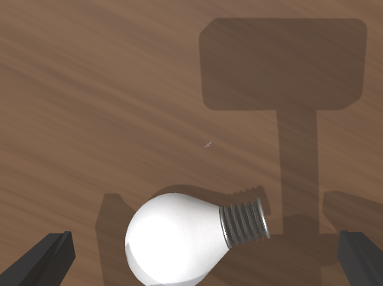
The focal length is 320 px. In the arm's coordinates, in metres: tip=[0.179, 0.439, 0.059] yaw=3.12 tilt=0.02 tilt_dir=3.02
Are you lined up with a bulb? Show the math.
Bulb: pixel (186, 238)
Spot straight below the gripper: (206, 220)
Offset right in the picture ≈ -0.007 m
Offset up in the picture ≈ -0.003 m
Picture right, in the arm's axes = (cos(yaw), sin(yaw)) = (cos(3.12), sin(3.12)) = (-1.000, 0.022)
Picture up, in the arm's axes = (-sin(yaw), cos(yaw)) = (-0.022, -1.000)
Move = offset right × picture right + offset up × picture up = -0.007 × (-1.000, 0.022) + (-0.003) × (-0.022, -1.000) = (0.007, 0.003) m
Goal = tip + move = (0.179, 0.439) + (0.007, 0.003) = (0.186, 0.442) m
Distance to move = √(0.007² + 0.003²) = 0.008 m
Lined up (within 0.02 m)? 0.008 < 0.02, so yes
